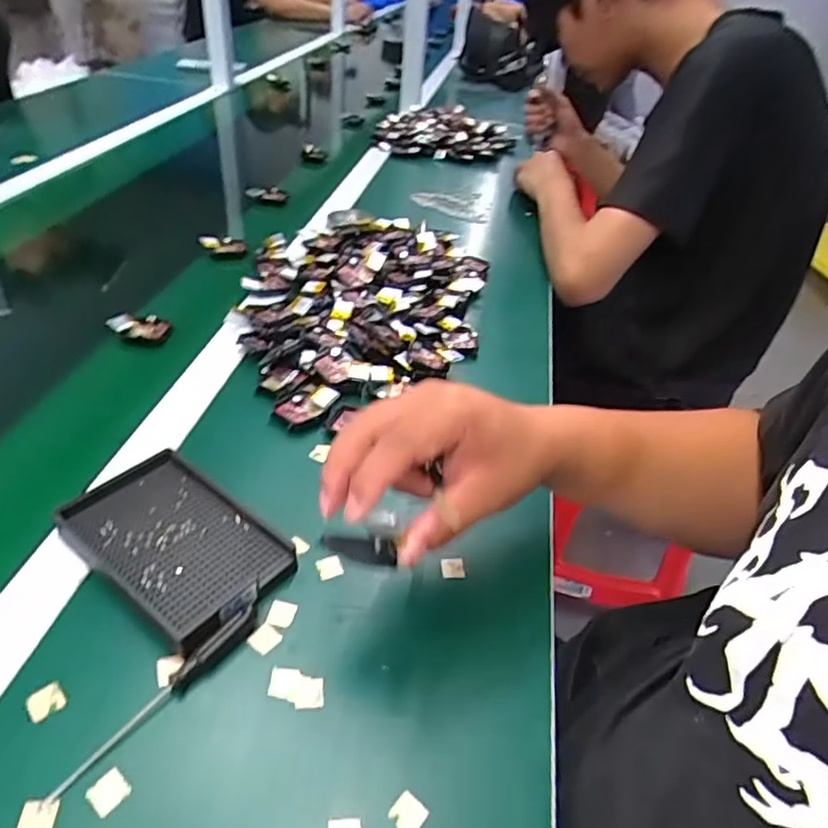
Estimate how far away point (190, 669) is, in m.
0.33
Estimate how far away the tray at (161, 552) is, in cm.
40.2
